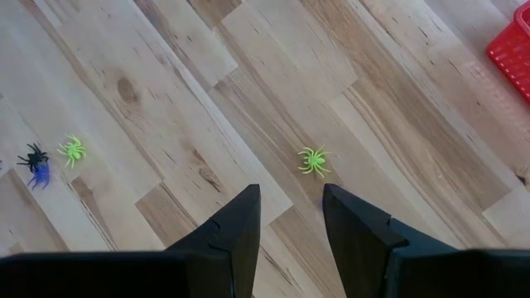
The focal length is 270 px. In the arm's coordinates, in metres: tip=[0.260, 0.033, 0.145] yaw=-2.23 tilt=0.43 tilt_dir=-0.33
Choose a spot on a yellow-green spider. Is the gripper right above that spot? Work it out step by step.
Yellow-green spider: at (315, 160)
Where the gripper would land: (304, 175)
Offset right in the image ≈ 0.010 m
Offset up in the image ≈ 0.015 m
Image right, in the arm's axes = (cos(yaw), sin(yaw)) = (cos(-2.23), sin(-2.23)) = (-0.612, -0.790)
Image up, in the arm's axes = (-sin(yaw), cos(yaw)) = (0.790, -0.612)
Move = offset right × image right + offset up × image up = 0.010 × (-0.612, -0.790) + 0.015 × (0.790, -0.612) = (0.006, -0.017) m
Goal = tip + move = (0.260, 0.033) + (0.006, -0.017) = (0.266, 0.016) m
Length of the move = √(0.006² + (-0.017)²) = 0.018 m
Lined up (within 0.02 m)? 0.018 < 0.02, so yes
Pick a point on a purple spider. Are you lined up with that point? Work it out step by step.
Purple spider: at (40, 175)
Where the gripper would land: (304, 175)
Offset right in the image ≈ -0.288 m
Offset up in the image ≈ -0.003 m
Image right, in the arm's axes = (cos(yaw), sin(yaw)) = (cos(-2.23), sin(-2.23)) = (-0.612, -0.790)
Image up, in the arm's axes = (-sin(yaw), cos(yaw)) = (0.790, -0.612)
Move = offset right × image right + offset up × image up = -0.288 × (-0.612, -0.790) + (-0.003) × (0.790, -0.612) = (0.174, 0.229) m
Goal = tip + move = (0.260, 0.033) + (0.174, 0.229) = (0.434, 0.262) m
Length of the move = √(0.174² + 0.229²) = 0.288 m
Lined up (within 0.02 m)? 0.288 ≥ 0.02, so no
